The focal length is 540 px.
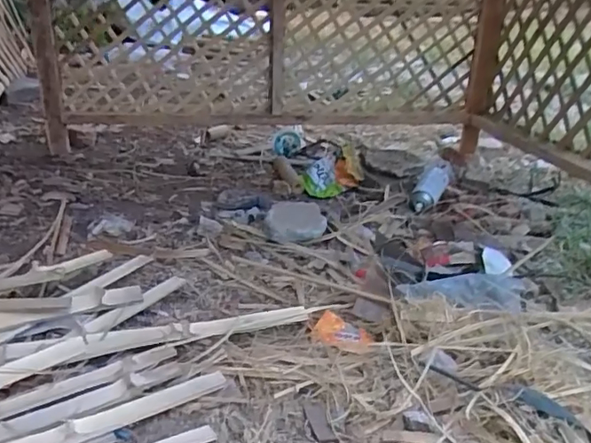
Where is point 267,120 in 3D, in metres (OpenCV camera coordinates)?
(-0.083, -0.298, 1.597)

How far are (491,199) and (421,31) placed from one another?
551 mm

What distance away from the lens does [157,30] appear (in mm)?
1477

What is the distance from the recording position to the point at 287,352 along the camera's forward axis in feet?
2.48

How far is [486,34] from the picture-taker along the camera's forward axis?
153.7cm

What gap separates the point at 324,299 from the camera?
90.7 cm

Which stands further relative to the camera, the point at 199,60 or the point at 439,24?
the point at 199,60

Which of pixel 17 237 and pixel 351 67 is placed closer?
pixel 17 237

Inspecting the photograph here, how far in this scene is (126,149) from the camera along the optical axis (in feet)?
5.08

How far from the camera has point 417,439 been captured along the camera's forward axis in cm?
63.3

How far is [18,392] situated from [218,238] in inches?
19.88

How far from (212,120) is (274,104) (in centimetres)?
20.4

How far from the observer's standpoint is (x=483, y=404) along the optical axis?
637mm

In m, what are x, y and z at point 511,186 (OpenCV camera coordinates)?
(0.653, -0.106, 1.629)

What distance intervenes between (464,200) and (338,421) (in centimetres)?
88.1

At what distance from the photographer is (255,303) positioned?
906 millimetres

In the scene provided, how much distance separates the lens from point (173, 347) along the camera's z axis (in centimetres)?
70.8

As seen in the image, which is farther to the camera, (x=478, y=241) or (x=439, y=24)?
(x=439, y=24)

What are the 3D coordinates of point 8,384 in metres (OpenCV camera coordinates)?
(-0.341, 0.193, 0.640)

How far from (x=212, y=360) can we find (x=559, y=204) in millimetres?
1050

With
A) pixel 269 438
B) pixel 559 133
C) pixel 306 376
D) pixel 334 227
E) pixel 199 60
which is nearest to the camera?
pixel 269 438

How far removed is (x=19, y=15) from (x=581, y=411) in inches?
85.05

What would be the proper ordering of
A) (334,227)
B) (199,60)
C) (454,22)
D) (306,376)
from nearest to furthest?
(306,376) → (334,227) → (454,22) → (199,60)
